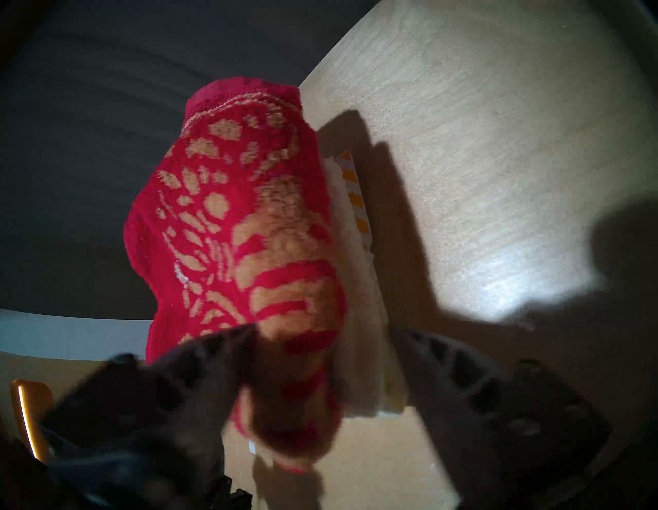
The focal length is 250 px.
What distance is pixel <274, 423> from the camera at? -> 9.3 cm.
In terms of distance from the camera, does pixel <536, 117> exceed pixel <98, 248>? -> No.
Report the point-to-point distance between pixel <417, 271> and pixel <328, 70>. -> My estimate is 21.3 cm.
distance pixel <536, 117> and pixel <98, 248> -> I'd say 227.7 cm.
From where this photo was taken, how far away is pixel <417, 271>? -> Approximately 13.9 cm.
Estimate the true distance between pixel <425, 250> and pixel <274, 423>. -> 11.2 cm or so.
